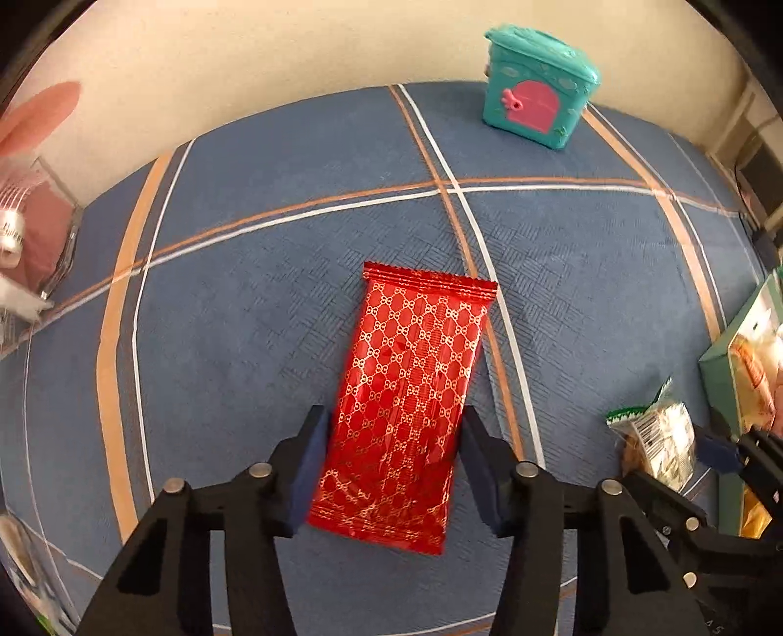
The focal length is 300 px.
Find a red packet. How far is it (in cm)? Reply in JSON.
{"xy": [408, 406], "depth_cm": 10.4}
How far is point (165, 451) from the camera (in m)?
0.10
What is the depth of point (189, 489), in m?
0.06
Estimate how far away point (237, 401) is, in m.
0.11
